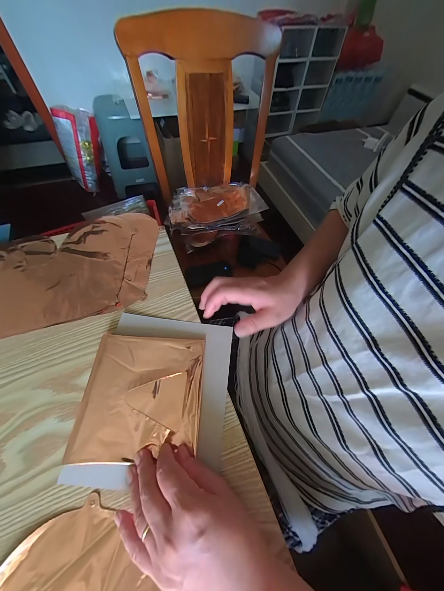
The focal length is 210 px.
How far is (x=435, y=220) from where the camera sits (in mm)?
165

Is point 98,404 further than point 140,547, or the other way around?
point 98,404

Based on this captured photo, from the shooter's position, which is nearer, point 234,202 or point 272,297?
point 272,297

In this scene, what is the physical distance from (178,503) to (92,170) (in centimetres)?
211.4

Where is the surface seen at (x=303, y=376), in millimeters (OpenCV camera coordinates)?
(106, 106, 282)

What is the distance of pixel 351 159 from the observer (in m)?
1.419

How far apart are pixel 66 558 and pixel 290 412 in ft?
0.884

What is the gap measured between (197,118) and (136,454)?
93.1cm

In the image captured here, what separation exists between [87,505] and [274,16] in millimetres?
3013

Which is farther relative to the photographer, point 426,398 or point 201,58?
point 201,58

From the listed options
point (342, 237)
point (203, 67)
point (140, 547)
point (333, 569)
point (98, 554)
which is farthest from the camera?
point (203, 67)

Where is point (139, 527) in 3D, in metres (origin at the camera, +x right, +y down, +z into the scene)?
(-0.071, 0.199, 0.188)

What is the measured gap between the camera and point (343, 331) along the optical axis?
22.2cm

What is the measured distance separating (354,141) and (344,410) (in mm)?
1895

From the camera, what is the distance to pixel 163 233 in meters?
0.413

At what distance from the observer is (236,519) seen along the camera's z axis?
18.5cm

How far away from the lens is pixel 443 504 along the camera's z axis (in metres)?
0.163

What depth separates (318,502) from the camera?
1.159 ft

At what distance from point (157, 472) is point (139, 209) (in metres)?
0.757

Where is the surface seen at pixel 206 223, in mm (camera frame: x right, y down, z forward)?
(-57, -255, 756)

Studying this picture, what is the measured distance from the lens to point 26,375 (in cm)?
28.0

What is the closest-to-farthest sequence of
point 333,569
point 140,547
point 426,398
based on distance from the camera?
point 426,398
point 140,547
point 333,569

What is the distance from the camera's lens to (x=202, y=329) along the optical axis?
1.043 feet
